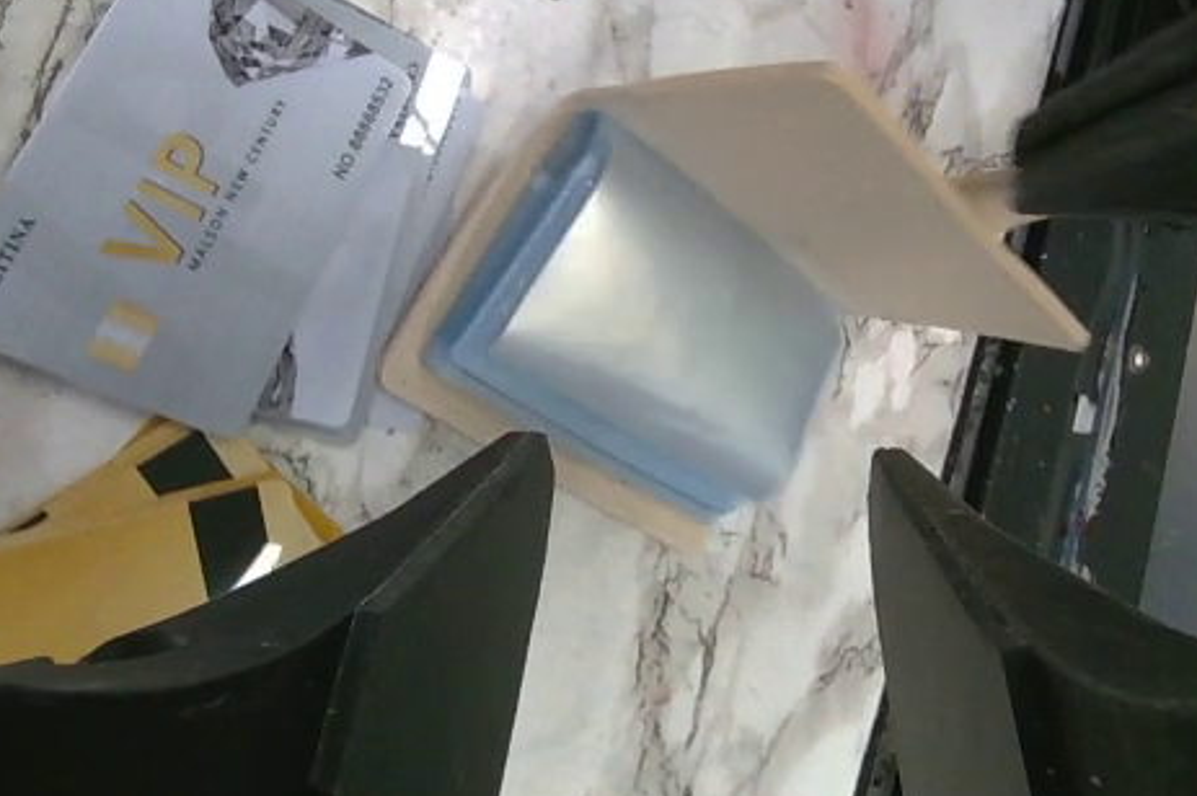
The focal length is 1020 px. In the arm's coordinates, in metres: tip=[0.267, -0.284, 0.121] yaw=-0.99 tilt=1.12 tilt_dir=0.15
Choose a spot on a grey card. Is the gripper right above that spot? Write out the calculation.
Grey card: pixel (143, 264)
Going straight down, the gripper lands at: (414, 461)
Gap right in the picture ~ -0.057 m
Gap up in the picture ~ 0.036 m
Picture right, in the arm's axes = (cos(yaw), sin(yaw)) = (cos(-0.99), sin(-0.99)) = (0.549, -0.836)
Picture up, in the arm's axes = (-sin(yaw), cos(yaw)) = (0.836, 0.549)
Move = gap right * picture right + gap up * picture up = -0.057 * (0.549, -0.836) + 0.036 * (0.836, 0.549) = (-0.001, 0.067) m
Goal = tip + move = (0.267, -0.284) + (-0.001, 0.067) = (0.266, -0.217) m
Length of the move = sqrt((-0.001)**2 + 0.067**2) = 0.067 m
Lined up (within 0.02 m)? 0.067 >= 0.02, so no
